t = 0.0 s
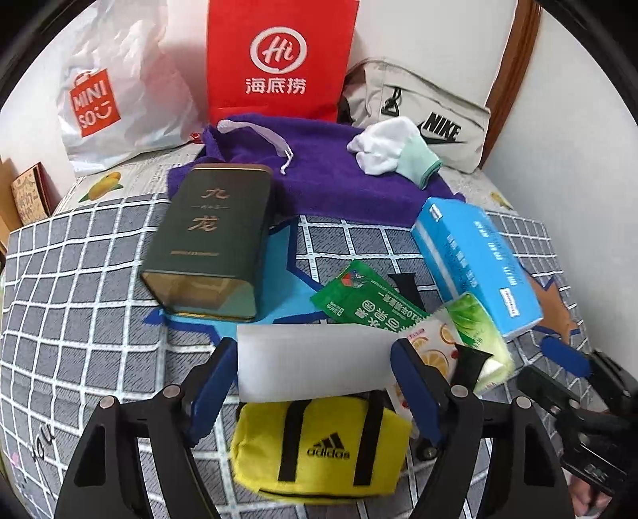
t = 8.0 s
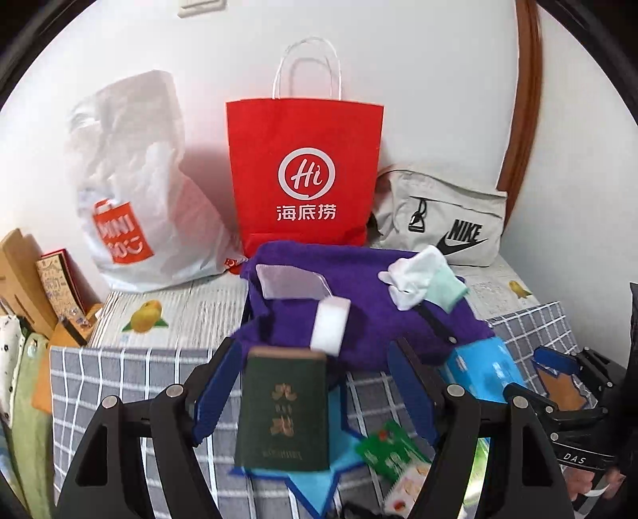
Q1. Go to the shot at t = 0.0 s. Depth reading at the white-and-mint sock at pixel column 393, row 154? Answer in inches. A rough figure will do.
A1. 12

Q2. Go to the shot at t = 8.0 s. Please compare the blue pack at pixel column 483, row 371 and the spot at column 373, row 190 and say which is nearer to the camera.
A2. blue pack at pixel column 483, row 371

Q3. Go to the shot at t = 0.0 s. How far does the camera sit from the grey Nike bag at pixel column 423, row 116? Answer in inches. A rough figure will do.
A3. 14

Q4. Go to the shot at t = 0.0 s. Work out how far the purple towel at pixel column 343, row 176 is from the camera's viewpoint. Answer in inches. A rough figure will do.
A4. 12

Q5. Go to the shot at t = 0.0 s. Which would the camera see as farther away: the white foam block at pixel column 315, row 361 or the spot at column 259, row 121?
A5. spot at column 259, row 121

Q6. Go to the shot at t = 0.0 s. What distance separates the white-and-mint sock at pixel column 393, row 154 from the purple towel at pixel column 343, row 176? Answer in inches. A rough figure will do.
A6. 4

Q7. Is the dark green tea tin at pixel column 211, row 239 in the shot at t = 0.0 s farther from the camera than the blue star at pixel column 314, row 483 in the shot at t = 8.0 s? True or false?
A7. False.

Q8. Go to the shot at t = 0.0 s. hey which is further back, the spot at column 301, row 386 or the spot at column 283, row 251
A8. spot at column 283, row 251

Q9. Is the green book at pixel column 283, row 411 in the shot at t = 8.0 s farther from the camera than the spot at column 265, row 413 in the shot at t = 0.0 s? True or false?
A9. True.

